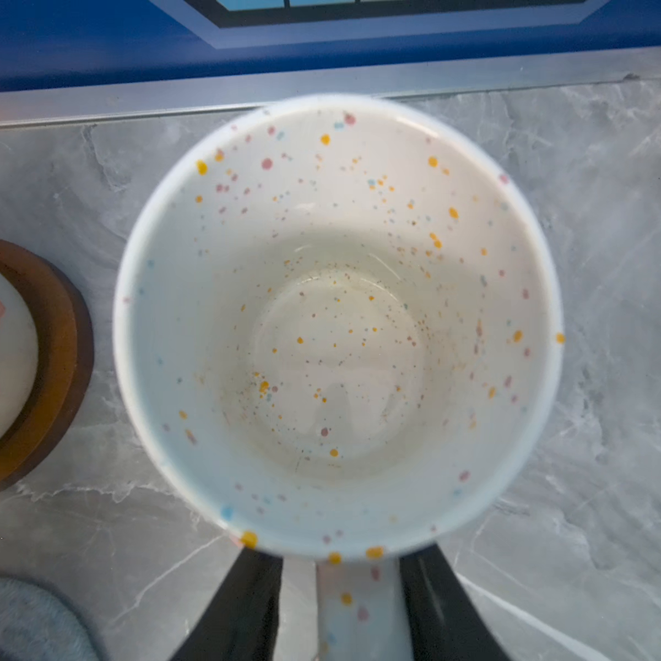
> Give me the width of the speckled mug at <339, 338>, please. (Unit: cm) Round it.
8 cm or so.
